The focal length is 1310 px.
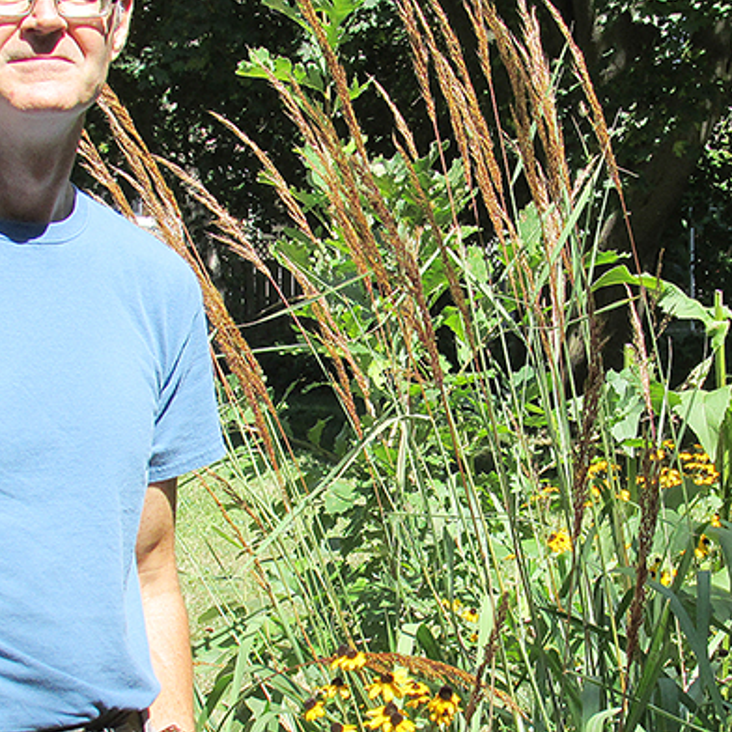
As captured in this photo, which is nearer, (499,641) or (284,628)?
(499,641)

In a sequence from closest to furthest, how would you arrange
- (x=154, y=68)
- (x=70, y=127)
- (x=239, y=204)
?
(x=70, y=127), (x=154, y=68), (x=239, y=204)

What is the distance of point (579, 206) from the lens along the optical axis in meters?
2.04

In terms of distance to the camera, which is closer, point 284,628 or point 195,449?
point 195,449

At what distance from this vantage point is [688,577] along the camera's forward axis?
2304 mm

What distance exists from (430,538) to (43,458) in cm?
123

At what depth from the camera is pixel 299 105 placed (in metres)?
2.07

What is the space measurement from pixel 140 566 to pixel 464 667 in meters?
0.65

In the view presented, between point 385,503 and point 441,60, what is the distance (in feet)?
2.90

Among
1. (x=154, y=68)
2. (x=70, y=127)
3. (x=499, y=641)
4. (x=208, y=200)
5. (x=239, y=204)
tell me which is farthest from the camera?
(x=239, y=204)

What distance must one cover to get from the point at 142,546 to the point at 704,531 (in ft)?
3.23

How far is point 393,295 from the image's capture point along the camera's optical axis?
1929 mm

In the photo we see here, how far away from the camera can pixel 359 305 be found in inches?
106

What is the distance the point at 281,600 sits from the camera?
2.35 meters

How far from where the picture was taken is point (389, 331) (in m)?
2.57

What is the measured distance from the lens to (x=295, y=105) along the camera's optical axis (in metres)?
2.05

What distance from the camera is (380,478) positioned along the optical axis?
2301 mm

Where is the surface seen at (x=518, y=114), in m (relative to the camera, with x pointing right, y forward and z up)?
(0.24, 2.10, 0.39)

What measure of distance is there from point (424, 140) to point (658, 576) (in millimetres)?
8543

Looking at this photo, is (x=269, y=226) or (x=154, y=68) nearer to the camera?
(x=154, y=68)

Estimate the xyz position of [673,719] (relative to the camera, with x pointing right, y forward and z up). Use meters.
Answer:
(0.40, 1.70, -0.46)

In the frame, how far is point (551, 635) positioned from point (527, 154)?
0.71m

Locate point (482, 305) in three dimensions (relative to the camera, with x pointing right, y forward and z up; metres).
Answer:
(0.24, 2.69, 0.12)
